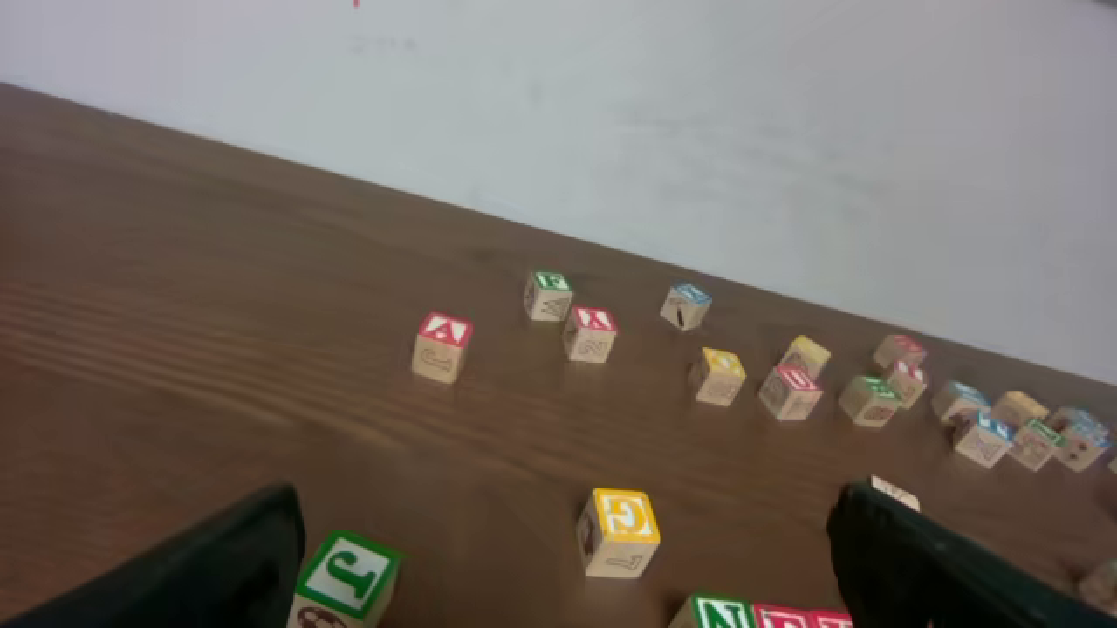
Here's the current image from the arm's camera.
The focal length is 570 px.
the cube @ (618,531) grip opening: 43 mm
